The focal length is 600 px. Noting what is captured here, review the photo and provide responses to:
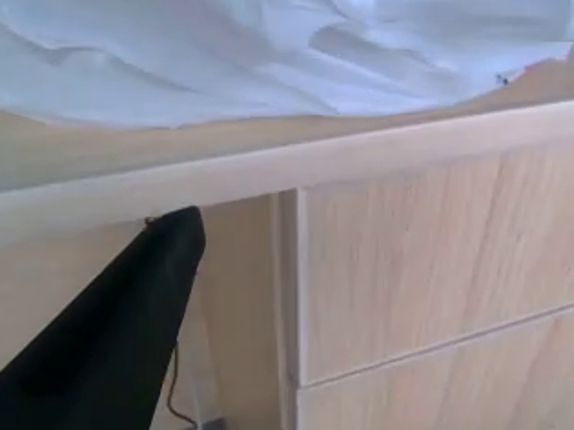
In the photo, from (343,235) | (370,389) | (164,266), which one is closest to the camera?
(164,266)

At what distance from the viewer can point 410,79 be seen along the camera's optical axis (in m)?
0.21

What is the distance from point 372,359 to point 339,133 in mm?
151

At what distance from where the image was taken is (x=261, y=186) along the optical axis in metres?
0.22

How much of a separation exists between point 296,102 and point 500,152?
0.10 metres

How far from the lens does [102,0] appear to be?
0.706ft

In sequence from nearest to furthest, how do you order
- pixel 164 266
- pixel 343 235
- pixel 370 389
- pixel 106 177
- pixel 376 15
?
pixel 164 266
pixel 376 15
pixel 106 177
pixel 343 235
pixel 370 389

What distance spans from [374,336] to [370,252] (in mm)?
61

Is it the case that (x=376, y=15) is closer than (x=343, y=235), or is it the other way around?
(x=376, y=15)

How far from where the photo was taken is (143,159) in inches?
8.55

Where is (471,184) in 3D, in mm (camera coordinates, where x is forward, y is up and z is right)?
(260, 14, 84)

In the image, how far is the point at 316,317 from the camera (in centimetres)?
28.7

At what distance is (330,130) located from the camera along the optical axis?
0.22 m

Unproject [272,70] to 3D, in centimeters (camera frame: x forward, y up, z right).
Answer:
(20.6, 4.9, -0.4)

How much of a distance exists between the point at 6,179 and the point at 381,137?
130 millimetres

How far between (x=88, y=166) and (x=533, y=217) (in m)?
0.21

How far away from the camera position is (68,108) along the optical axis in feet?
0.71

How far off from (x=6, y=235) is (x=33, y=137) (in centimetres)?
3.8

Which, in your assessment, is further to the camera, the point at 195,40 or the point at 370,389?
the point at 370,389

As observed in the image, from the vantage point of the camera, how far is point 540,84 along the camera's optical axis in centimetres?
24.5

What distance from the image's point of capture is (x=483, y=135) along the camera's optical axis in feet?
0.79

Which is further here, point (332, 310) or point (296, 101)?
point (332, 310)

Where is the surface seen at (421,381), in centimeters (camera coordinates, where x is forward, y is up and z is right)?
(34.5, -10.2, 8.1)
